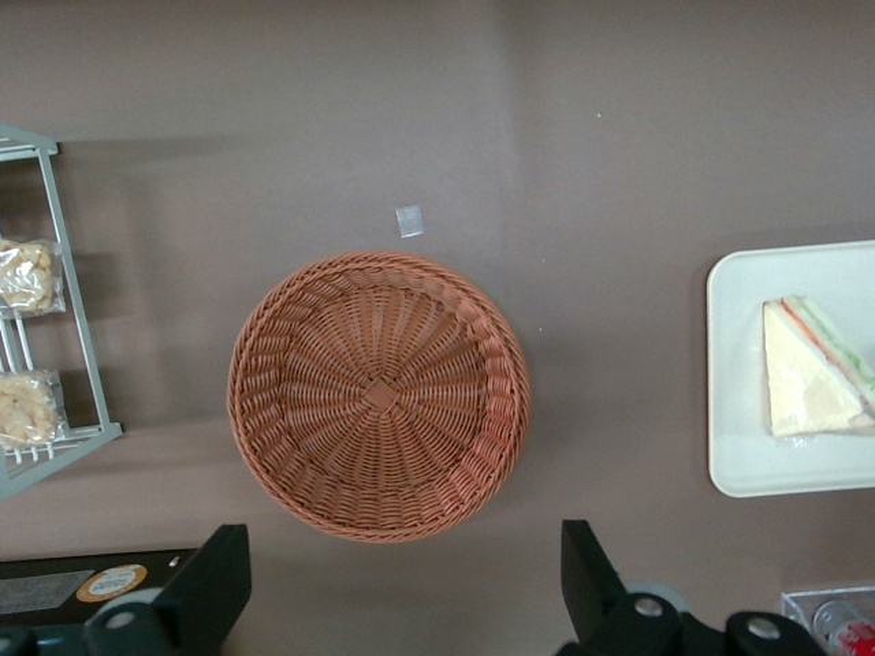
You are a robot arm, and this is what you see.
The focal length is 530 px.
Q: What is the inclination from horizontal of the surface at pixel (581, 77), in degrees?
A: 0°
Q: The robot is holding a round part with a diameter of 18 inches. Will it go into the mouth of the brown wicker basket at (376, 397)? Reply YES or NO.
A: NO
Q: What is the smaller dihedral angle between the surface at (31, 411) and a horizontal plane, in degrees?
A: 5°
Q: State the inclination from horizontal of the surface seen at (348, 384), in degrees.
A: 0°
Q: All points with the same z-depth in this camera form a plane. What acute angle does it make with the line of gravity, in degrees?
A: 82°
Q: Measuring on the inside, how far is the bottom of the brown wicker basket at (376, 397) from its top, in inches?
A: 2 inches
